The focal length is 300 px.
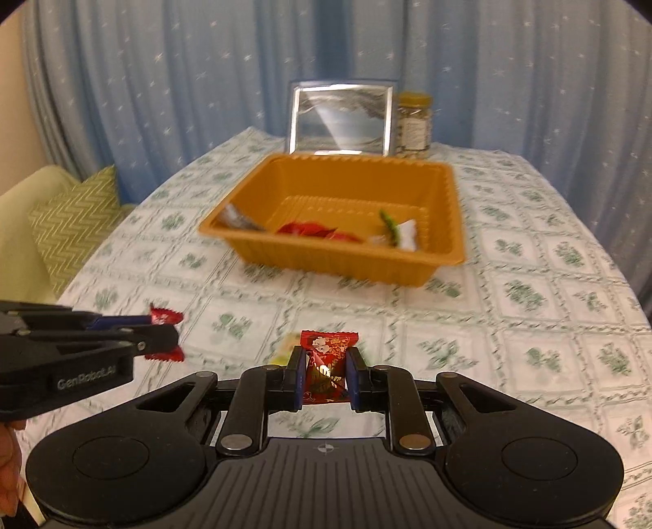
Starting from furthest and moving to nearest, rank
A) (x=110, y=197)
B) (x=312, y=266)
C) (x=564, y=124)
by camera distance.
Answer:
1. (x=110, y=197)
2. (x=564, y=124)
3. (x=312, y=266)

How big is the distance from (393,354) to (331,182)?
0.911ft

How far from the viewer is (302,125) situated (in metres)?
0.537

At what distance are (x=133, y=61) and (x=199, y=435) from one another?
115.7 cm

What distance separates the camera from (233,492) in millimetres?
42

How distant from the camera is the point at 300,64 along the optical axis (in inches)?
25.39

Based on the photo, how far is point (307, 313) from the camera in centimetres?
28.9

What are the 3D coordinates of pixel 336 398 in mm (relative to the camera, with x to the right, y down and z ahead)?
(5, 52, 128)

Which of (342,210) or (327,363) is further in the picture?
(342,210)

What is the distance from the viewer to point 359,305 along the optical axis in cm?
29.3

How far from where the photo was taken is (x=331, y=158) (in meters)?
0.411

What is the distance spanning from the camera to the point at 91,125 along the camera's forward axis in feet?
2.734

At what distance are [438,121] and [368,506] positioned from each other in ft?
2.801

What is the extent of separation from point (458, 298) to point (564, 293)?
14.5 cm

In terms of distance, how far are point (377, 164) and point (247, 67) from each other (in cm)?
56.6

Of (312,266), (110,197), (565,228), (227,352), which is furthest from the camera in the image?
(110,197)

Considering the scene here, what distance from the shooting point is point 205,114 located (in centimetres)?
77.6

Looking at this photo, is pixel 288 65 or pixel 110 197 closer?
pixel 288 65

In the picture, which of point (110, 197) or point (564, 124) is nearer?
point (564, 124)

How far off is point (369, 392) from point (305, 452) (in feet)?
0.138

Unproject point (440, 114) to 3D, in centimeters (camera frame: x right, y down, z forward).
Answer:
(30.6, -44.4, 68.1)

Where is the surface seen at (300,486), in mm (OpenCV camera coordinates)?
(-4, 36, 45)

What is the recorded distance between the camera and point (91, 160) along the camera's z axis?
90.5 centimetres
